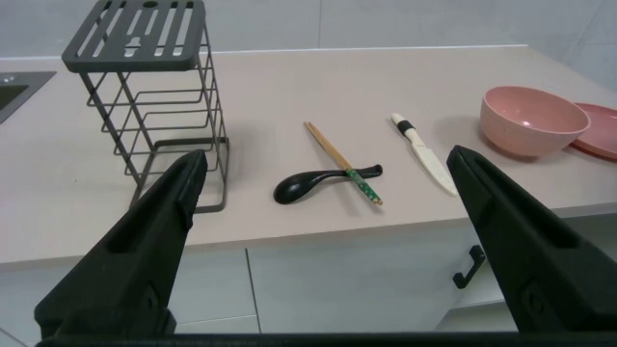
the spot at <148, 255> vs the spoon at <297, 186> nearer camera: the spot at <148, 255>
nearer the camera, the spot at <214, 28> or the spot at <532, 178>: the spot at <532, 178>
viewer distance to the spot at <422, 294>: 58 cm
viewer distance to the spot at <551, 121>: 53 cm
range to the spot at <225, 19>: 76 cm
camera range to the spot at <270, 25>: 78 cm
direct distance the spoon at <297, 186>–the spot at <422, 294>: 35 cm
